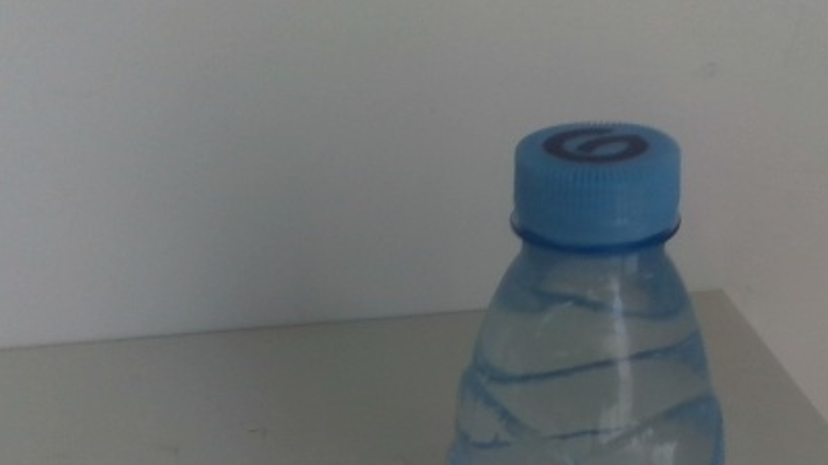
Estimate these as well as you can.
Is the blue cap more than 3 inches in width? Yes or no?
=> no
camera to the blue cap distance pls
I need it in inches.
=> approx. 6.7 inches
